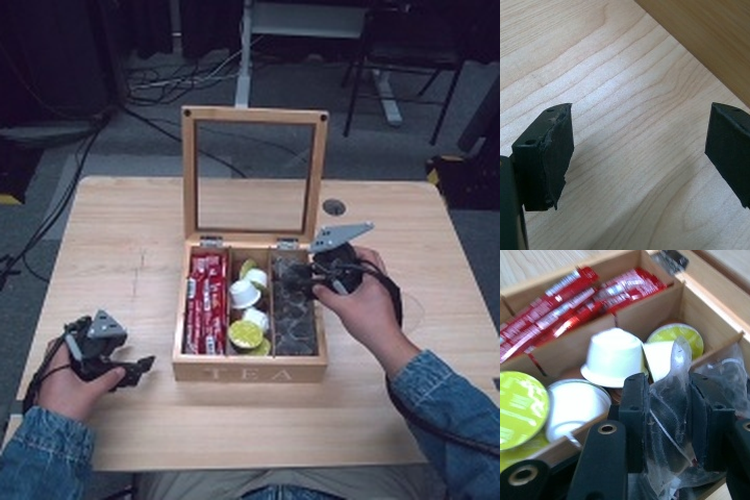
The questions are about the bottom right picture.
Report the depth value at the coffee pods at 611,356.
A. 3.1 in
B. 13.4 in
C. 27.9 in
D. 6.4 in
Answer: D
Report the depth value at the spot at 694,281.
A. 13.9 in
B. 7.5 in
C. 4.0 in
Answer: B
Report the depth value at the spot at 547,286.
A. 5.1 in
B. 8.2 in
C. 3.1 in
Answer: B
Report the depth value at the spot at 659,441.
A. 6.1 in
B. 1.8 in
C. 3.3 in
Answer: C
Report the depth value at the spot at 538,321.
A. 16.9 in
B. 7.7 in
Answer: B
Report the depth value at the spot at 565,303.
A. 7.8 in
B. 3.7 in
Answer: A
